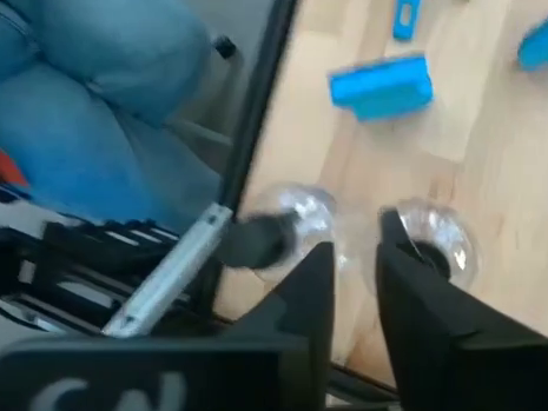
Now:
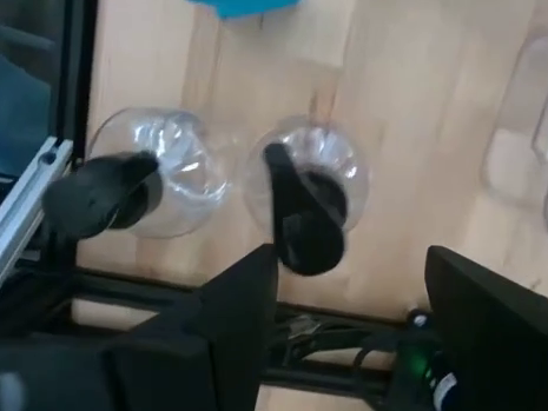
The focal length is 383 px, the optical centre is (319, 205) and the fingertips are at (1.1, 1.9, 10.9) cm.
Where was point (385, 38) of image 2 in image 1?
[508, 139]
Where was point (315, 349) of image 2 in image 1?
out of view
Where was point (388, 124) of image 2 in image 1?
[507, 218]
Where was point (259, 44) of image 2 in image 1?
[391, 142]
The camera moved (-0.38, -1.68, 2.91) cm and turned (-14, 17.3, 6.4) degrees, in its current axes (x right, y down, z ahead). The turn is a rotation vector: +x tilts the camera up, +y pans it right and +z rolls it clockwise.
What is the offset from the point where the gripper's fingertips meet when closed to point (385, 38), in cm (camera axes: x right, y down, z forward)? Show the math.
Same point in image 1: (508, 139)
Lens distortion: small
Without the rotation = (508, 139) rotated by (14, -17.3, -6.4) degrees = (375, 33)
Shift in x = 375 - 385 = -10 px
Pixels from centre = 375 - 319 = 56 px
Depth = (focal length * move right - pixels from centre * move ahead) / shift = (383 * (-0.38) - 56 * 2.91) / (-10) = (-145.54 - 162.96) / (-10) = -308.5 / (-10) = 30.9 cm
Right of the camera = (x - centre x) * depth / focal length = (385 - 319) * 30.9 / 383 = 5.3 cm
Down from the camera = (y - centre y) * depth / focal length = (38 - 205) * 30.9 / 383 = -13.5 cm
Offset = (right, down, depth) - fingertips = (5.3, -13.5, 30.9) - (1.1, 1.9, 10.9) = (4.2, -15.4, 20.0) cm
Between the fingers? no
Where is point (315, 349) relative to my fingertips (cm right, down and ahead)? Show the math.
Same point in image 1: out of view, so can't triangulate
Estimated depth ≈ 30.6 cm
Right of the camera = (x - centre x) * depth / focal length = (315 - 319) * 30.6 / 383 = -0.3 cm
Down from the camera = (y - centre y) * depth / focal length = (349 - 205) * 30.6 / 383 = 11.5 cm
Offset = (right, down, depth) - fingertips = (-0.3, 11.5, 30.6) - (1.1, 1.9, 10.9) = (-1.4, 9.6, 19.7) cm
Between the fingers? no
